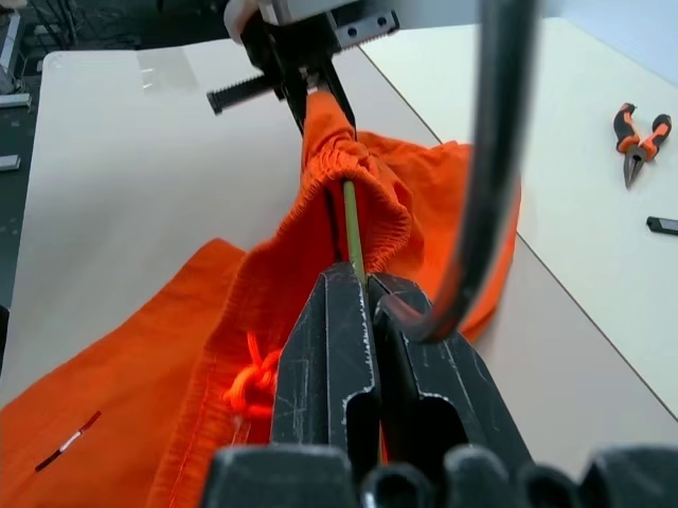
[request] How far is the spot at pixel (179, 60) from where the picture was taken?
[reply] approximately 53 cm
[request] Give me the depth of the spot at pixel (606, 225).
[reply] approximately 37 cm
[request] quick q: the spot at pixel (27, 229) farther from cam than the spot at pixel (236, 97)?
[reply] yes
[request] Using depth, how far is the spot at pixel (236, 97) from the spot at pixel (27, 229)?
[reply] approximately 21 cm
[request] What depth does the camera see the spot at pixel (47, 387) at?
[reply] approximately 24 cm
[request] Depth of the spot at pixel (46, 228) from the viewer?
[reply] approximately 33 cm
